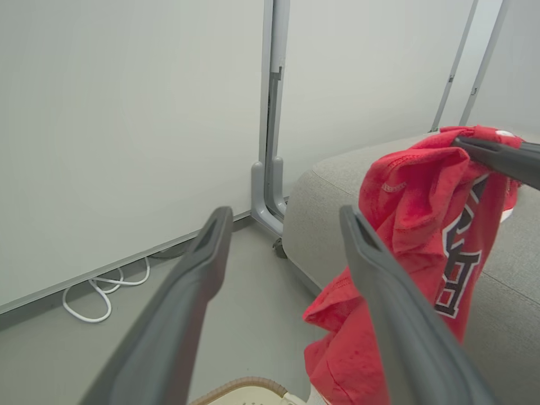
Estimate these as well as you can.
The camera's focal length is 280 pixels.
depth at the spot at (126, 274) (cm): 74.7
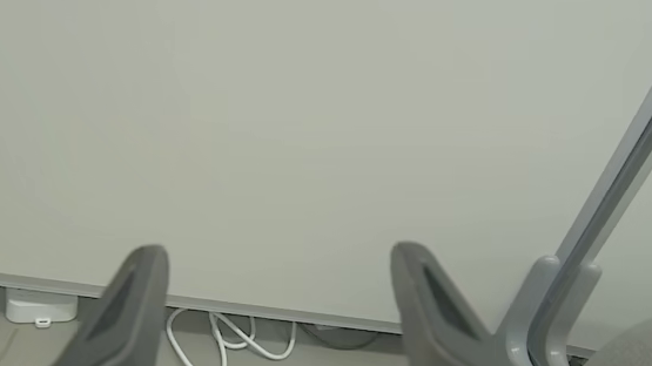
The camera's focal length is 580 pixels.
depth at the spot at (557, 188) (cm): 81.3
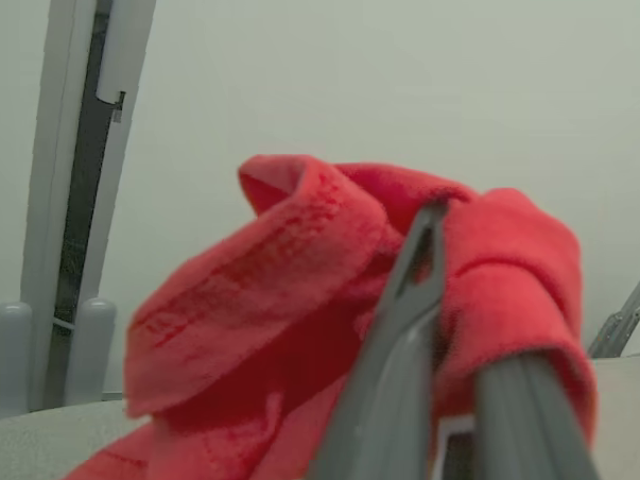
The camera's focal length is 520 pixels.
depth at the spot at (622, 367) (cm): 61.2
